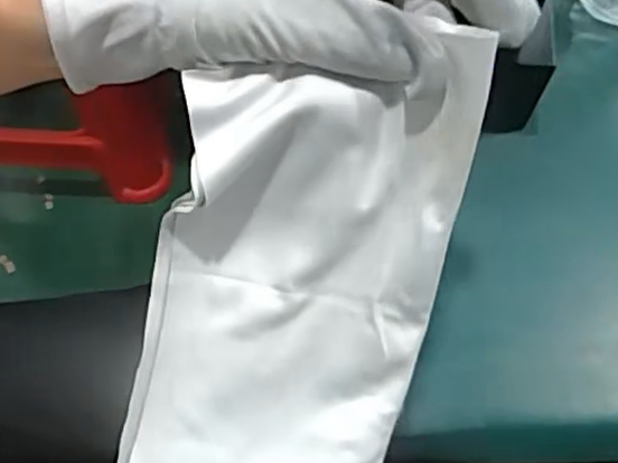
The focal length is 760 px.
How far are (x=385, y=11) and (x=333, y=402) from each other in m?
0.14

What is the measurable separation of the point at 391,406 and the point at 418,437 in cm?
8.9

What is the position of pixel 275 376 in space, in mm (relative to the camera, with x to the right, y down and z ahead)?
(-13, 57, 297)

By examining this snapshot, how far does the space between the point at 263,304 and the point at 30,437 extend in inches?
9.55

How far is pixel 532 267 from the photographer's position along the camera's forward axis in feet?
1.42

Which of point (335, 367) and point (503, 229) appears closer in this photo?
point (335, 367)

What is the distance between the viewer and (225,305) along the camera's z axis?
0.30m

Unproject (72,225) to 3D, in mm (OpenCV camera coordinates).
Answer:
(-391, -9, 1235)

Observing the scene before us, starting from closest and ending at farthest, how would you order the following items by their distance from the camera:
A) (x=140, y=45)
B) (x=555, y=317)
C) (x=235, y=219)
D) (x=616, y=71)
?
(x=140, y=45) → (x=235, y=219) → (x=555, y=317) → (x=616, y=71)

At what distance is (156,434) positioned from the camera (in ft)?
0.97

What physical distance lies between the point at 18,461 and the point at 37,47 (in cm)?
30.0

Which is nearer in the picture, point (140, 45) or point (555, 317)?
point (140, 45)

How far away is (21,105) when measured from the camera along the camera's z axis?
1059mm

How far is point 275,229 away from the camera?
0.30 metres

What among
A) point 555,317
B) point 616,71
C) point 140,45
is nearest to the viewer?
point 140,45

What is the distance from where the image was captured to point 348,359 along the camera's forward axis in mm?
299

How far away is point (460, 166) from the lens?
0.28 metres

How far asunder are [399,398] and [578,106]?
25.2cm

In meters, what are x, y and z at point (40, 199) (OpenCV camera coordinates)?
(-0.442, -0.052, 1.232)

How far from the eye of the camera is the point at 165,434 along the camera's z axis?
11.62 inches

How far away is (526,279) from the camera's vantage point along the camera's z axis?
0.43m

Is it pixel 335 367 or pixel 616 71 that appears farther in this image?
pixel 616 71

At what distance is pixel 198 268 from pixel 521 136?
0.23 meters
